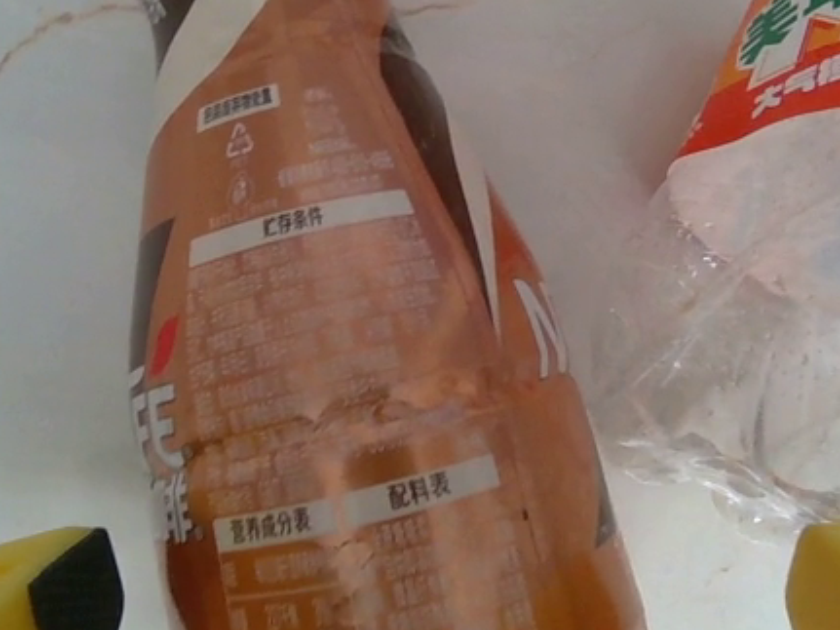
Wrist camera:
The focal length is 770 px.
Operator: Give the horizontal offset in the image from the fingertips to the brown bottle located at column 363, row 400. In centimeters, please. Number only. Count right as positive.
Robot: -0.9
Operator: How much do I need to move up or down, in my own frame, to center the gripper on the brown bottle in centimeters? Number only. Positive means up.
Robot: +2.6
